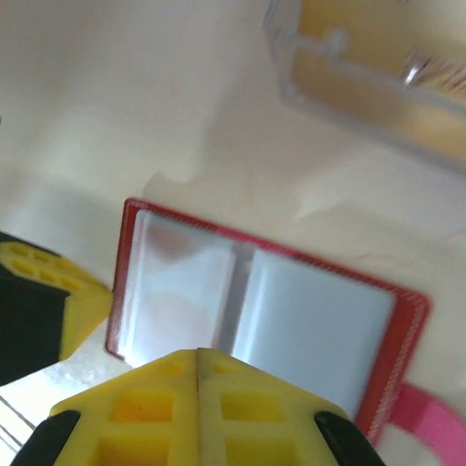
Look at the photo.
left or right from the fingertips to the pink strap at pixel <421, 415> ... right
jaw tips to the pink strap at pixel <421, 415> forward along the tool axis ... 3.8 cm
